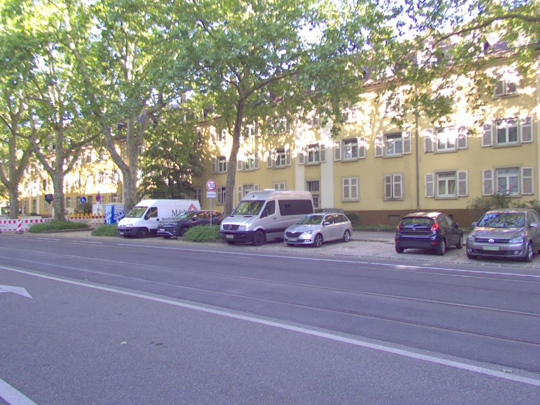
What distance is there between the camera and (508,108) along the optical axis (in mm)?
23856

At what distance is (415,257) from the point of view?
13.7 metres

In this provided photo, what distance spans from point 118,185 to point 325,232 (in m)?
37.8

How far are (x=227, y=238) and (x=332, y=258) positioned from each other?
6463 millimetres

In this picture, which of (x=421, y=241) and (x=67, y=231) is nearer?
(x=421, y=241)

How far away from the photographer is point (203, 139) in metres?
40.5

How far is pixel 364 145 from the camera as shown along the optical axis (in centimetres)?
2946

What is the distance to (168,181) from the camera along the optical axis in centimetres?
4372

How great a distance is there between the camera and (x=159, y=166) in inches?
1505

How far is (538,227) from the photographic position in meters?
13.0

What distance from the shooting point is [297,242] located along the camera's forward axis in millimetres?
17295

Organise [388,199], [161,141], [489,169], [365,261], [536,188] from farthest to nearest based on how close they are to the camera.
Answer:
[161,141]
[388,199]
[489,169]
[536,188]
[365,261]

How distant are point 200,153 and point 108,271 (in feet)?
97.8

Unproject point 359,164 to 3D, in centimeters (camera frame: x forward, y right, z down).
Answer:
(2981, 662, -272)

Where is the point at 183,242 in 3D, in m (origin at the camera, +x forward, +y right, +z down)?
(21.43, -4.63, 2.07)

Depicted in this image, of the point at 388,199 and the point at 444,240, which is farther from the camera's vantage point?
the point at 388,199

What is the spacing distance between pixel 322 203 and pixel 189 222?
12.1 metres

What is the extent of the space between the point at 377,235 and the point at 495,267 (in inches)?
477

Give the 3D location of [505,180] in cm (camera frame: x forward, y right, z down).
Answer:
(2417, 1417, -128)

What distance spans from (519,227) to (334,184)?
751 inches

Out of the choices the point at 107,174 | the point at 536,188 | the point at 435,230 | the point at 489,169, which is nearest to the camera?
the point at 435,230

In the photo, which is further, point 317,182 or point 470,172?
point 317,182

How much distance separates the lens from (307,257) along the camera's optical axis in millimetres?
13146
